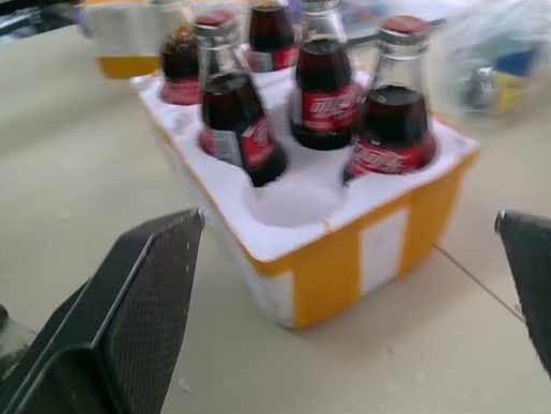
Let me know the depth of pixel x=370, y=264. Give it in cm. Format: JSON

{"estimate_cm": 28.0}

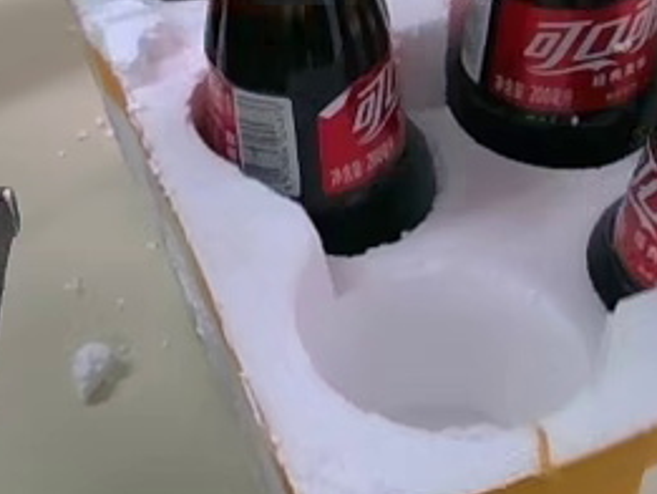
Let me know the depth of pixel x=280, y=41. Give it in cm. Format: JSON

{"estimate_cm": 22.7}

